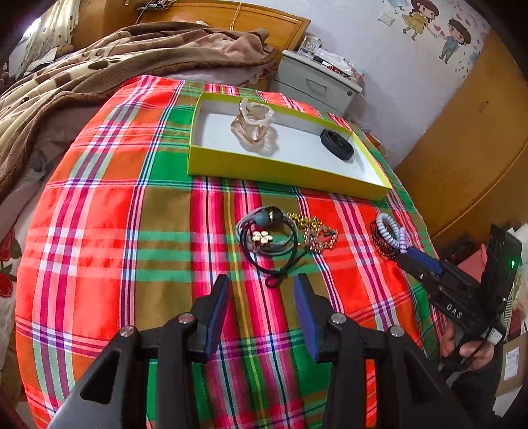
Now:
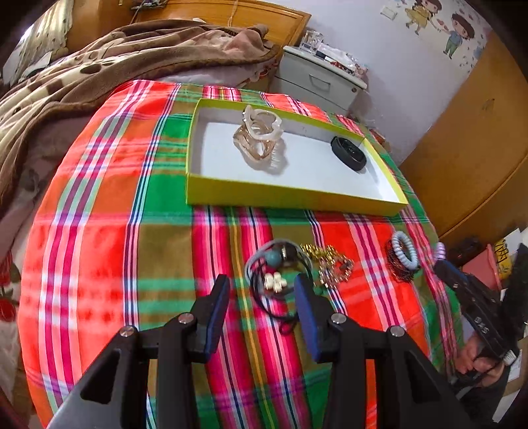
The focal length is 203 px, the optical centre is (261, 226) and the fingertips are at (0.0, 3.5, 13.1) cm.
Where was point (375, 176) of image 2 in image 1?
[362, 166]
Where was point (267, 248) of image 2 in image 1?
[256, 212]
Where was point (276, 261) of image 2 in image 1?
[264, 221]
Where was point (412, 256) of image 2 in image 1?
[396, 235]
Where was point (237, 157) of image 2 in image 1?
[233, 141]
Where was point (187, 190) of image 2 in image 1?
[189, 162]
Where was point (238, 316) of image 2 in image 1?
[227, 269]
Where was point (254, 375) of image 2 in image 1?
[241, 326]
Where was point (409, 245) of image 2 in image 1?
[394, 226]
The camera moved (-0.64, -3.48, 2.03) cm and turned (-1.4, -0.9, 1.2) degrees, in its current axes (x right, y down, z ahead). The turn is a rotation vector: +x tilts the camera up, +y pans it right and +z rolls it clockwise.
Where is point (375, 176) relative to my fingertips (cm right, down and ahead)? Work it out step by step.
Match in image 1: (362, 166)
Lens distortion: too large to triangulate
Estimated depth ≈ 28.5 cm
Right of the camera ≈ 18.6 cm
Down from the camera ≈ -8.2 cm
From the fingertips = (right, down, depth) − fingertips = (18.6, -8.2, 28.5) − (0.0, 3.5, 13.1) = (18.6, -11.7, 15.4) cm
Between the fingers? no
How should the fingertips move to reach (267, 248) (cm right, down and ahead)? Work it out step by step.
Match in image 1: (256, 212)
Lens distortion: small
Corrected for the turn = (256, 212) rotated by (1.4, 0.9, -1.2) degrees = (259, 207)
Parallax in y = 207 − 248 = -41 px
Pixels from centre = 207 − 226 = -19 px
Depth = (focal length × move down − pixels from centre × move ahead) ÷ parallax = (203 × (-3.48) − (-19) × 2.03) ÷ (-41) = (-706.44 − (-38.57)) ÷ (-41) = -667.87 ÷ (-41) = 16.3 cm
Right of the camera = (x − centre x) × depth ÷ focal length = (267 − 261) × 16.3 ÷ 203 = 0.5 cm
Down from the camera = (y − centre y) × depth ÷ focal length = (248 − 226) × 16.3 ÷ 203 = 1.8 cm
From the fingertips = (right, down, depth) − fingertips = (0.5, 1.8, 16.3) − (0.0, 3.5, 13.1) = (0.5, -1.7, 3.2) cm
Between the fingers? no
